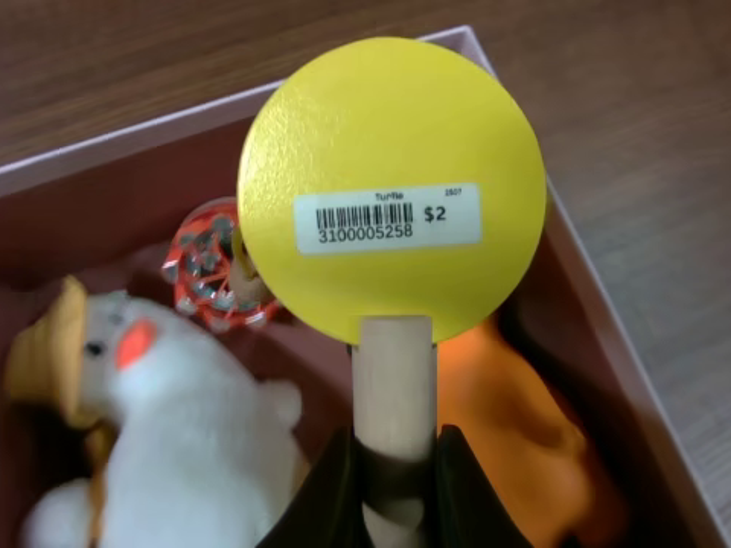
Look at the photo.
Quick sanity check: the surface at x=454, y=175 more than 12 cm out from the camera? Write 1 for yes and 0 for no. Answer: 0
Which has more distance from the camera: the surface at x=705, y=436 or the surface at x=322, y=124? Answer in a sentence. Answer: It would be the surface at x=705, y=436.
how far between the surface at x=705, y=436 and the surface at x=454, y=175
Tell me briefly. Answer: About 23.9 cm apart.
